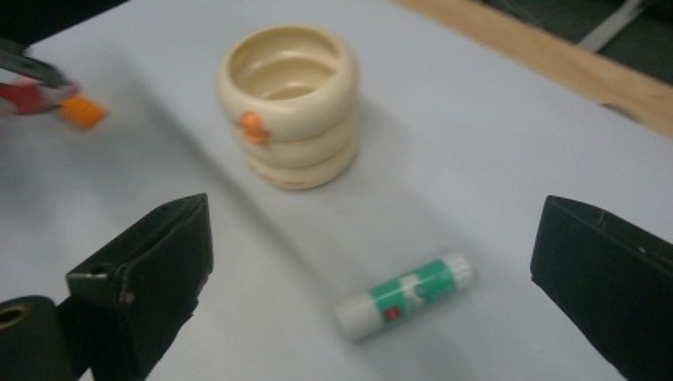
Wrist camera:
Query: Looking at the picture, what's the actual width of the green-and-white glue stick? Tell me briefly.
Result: Measured across, the green-and-white glue stick comes to 2.4 centimeters.
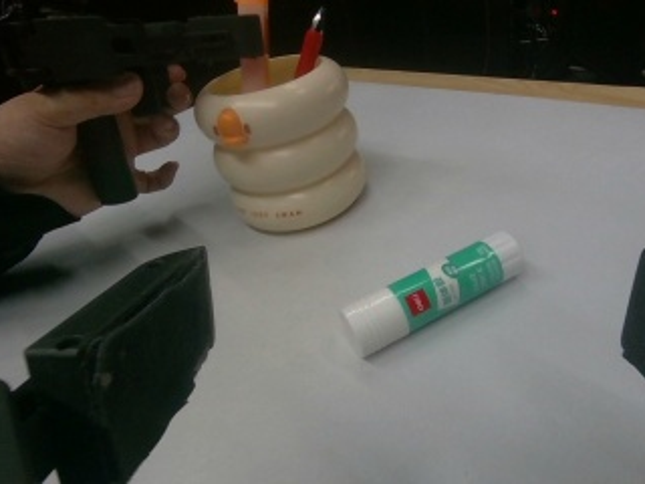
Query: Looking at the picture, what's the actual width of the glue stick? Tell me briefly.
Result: Measured across, the glue stick comes to 2.5 centimeters.
